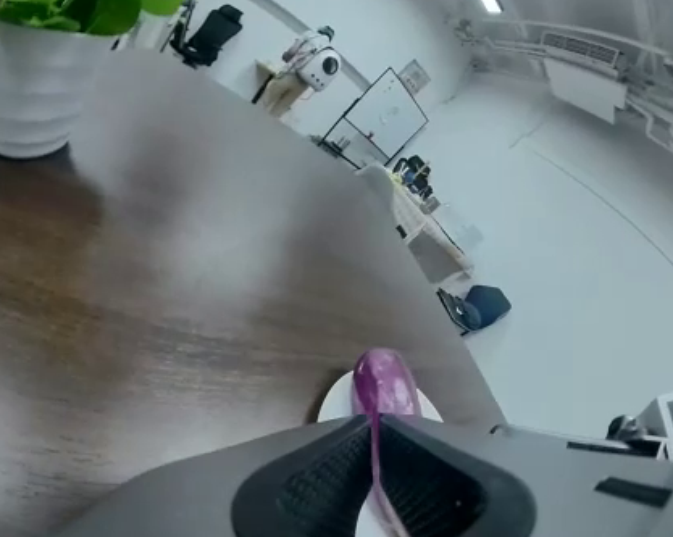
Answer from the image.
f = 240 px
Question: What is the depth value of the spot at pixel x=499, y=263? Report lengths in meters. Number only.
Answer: 2.08

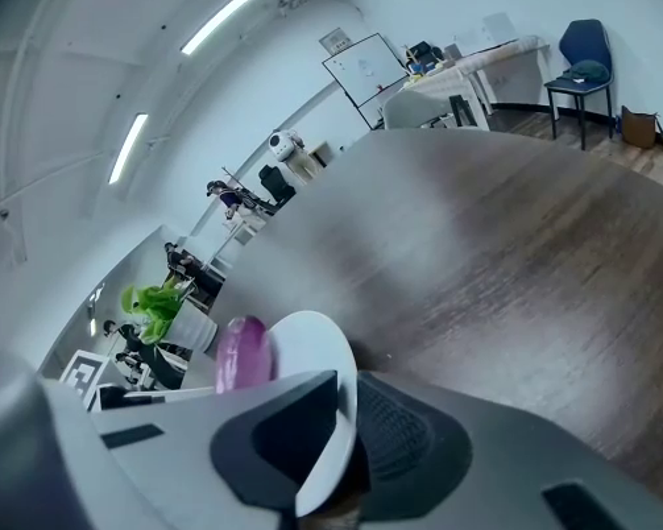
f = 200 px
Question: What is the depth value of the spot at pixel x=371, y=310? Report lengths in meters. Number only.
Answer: 0.15

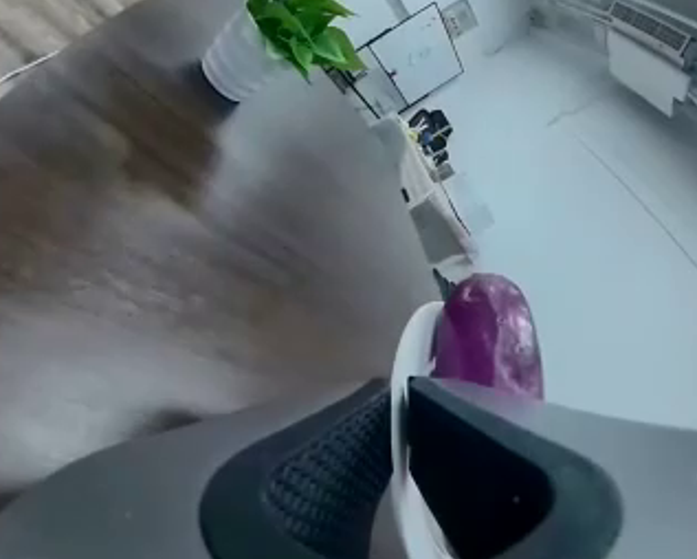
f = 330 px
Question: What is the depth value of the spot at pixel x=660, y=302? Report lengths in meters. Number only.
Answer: 1.79

